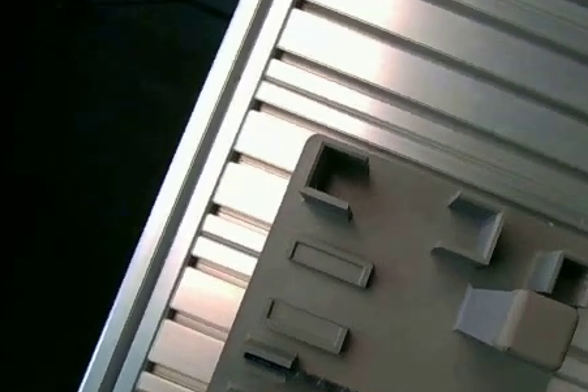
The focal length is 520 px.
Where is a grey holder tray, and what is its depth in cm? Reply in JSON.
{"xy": [370, 339], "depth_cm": 35.4}
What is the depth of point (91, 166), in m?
1.170
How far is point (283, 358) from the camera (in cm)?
33.0
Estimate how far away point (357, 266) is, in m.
0.346
